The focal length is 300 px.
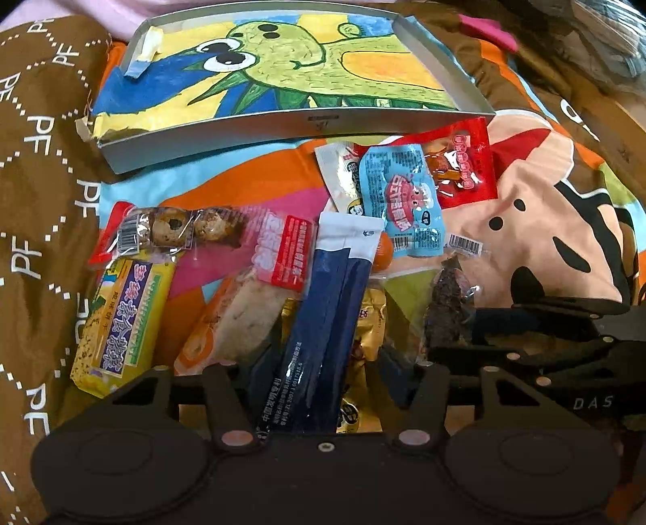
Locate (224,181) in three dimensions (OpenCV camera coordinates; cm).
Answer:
(-7.5, -7.1, 20.5)

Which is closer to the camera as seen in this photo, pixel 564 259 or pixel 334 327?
pixel 334 327

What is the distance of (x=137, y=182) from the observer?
0.655ft

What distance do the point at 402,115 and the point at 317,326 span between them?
17.6cm

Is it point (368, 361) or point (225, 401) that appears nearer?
point (225, 401)

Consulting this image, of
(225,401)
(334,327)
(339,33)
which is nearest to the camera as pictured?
(225,401)

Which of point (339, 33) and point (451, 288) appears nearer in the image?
point (451, 288)

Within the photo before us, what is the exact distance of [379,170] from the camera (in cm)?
22.2

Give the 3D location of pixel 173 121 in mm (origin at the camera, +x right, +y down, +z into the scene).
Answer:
(-129, -132, 206)

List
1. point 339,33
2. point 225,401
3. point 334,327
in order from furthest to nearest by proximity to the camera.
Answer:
point 339,33 > point 334,327 > point 225,401

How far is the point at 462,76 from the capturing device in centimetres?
25.8

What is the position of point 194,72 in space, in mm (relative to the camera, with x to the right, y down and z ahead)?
(-132, -208, 230)

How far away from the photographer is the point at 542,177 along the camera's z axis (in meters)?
0.233

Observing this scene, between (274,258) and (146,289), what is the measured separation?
0.080m

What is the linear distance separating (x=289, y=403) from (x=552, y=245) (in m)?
0.242

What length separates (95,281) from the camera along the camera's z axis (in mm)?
162

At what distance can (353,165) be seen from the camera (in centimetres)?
22.8

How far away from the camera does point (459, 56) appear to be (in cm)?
27.8

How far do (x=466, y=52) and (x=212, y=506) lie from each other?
456mm

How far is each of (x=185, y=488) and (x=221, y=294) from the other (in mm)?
123

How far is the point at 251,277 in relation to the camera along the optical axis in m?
0.160

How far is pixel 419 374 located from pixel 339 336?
0.062 meters

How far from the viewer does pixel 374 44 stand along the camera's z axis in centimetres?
29.8
